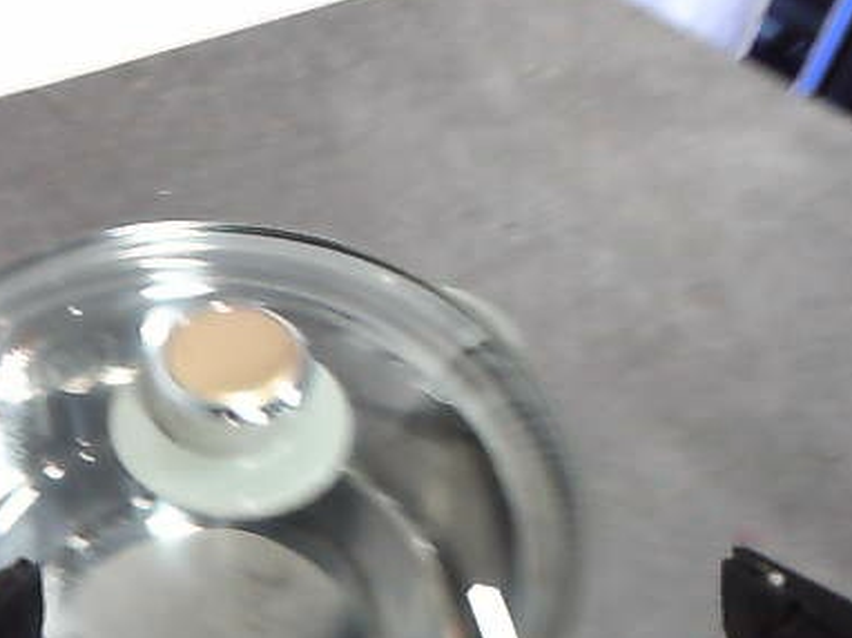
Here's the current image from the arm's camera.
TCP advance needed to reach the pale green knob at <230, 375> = 0.160m
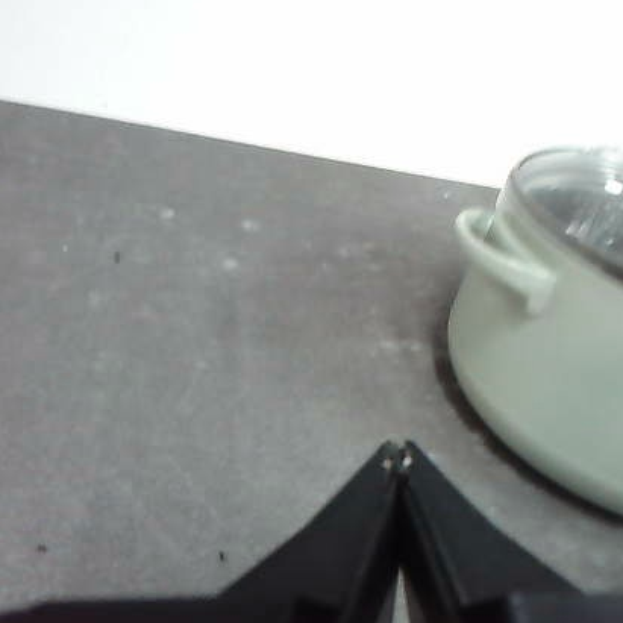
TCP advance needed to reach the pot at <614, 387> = 0.187m
